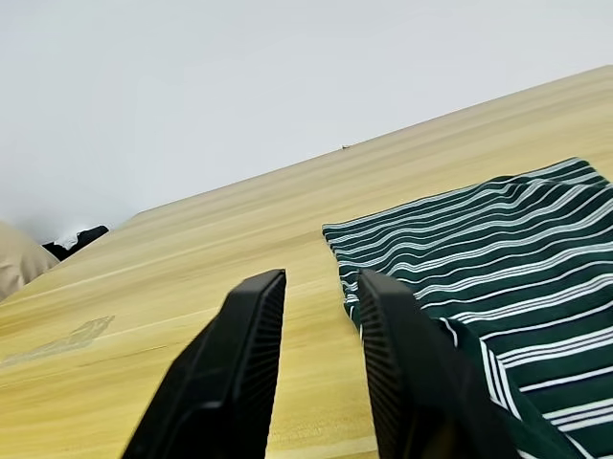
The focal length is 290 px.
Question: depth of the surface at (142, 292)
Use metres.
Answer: 0.390 metres.

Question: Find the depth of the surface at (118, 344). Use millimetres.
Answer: 298 millimetres.

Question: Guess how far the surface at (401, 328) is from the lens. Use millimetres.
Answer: 63 millimetres.

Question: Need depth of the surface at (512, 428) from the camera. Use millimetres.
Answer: 130 millimetres.

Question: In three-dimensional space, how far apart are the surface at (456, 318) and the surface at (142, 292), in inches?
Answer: 14.9 inches.

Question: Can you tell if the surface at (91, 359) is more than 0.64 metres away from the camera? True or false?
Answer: False.

